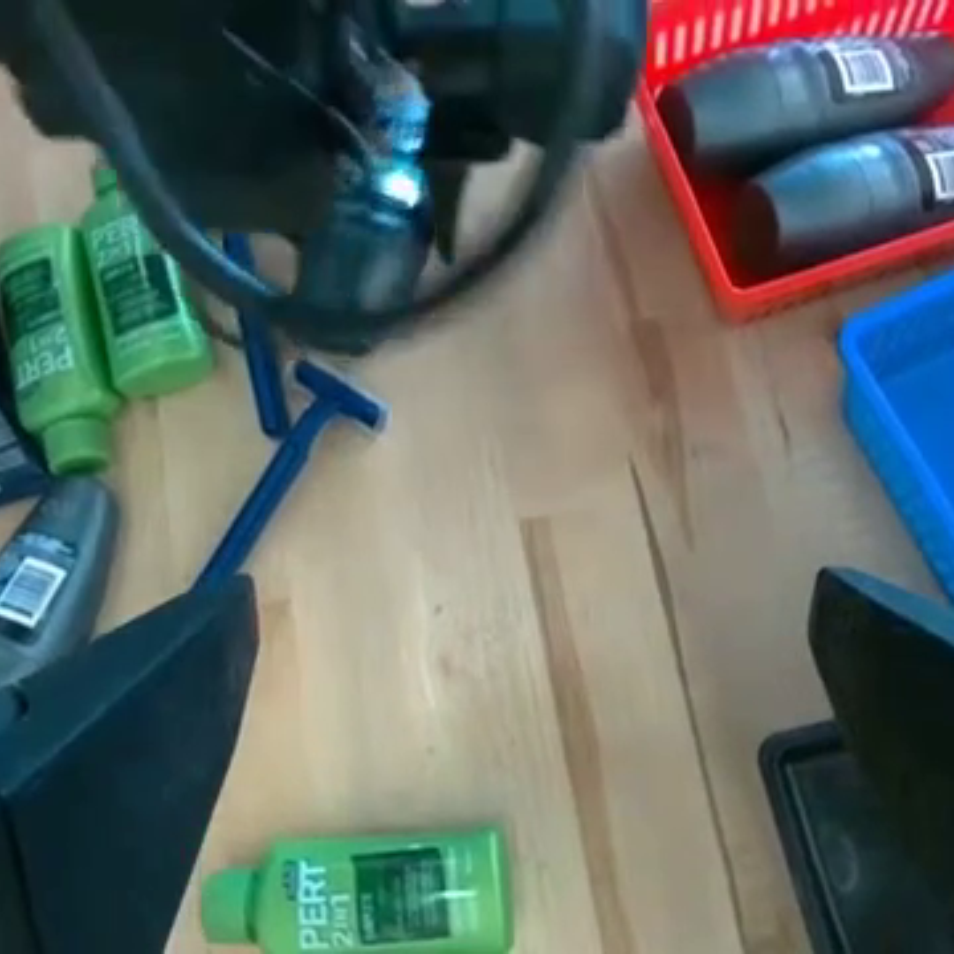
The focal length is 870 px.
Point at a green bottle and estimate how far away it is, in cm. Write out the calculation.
Location: (409, 891)
Edges: (202, 891), (507, 891)
Size in the image = 507 - 202 = 305 px
True size: about 10.1 cm
Depth = focal length * true size / size in the image = 870 * 10.1 / 305 = 28.8 cm
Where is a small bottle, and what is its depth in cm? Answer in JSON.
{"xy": [780, 96], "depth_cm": 29.5}
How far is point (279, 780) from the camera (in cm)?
30.5
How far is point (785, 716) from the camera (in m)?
0.29
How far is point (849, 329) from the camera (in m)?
0.26
